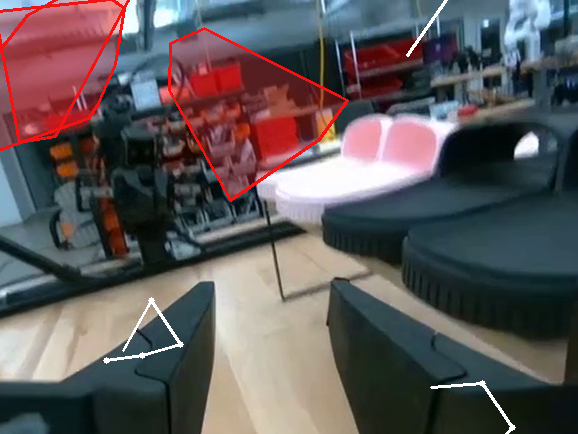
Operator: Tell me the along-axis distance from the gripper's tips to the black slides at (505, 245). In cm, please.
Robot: 6.2cm.
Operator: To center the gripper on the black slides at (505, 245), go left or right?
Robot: Right.
